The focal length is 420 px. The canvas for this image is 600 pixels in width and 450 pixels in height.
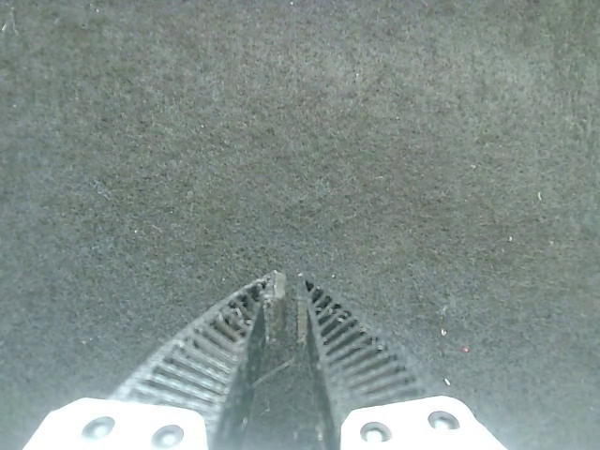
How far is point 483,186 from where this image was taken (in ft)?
0.48

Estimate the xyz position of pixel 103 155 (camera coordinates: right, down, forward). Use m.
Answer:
(-0.073, -0.023, 0.162)

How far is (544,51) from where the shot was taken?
0.491 ft

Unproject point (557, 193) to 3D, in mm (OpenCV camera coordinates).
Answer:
(87, -8, 142)

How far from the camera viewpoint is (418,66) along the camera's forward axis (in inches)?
6.07

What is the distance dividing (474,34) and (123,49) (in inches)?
5.22

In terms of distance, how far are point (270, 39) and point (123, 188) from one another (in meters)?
0.08

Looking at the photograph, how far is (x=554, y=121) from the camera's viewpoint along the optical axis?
0.478 feet

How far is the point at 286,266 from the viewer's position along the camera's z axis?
5.88 inches

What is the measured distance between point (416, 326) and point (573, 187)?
0.07 m

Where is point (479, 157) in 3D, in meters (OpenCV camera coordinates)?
(0.063, -0.021, 0.147)

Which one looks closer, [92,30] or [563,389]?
[563,389]

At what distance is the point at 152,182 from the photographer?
0.16 meters

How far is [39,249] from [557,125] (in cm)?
19.0

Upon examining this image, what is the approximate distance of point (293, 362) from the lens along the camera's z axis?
5.39 inches

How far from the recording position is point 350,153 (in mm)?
152

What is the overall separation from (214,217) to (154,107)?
0.05 m

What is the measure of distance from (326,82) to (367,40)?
0.02 metres

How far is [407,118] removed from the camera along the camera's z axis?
0.498 ft
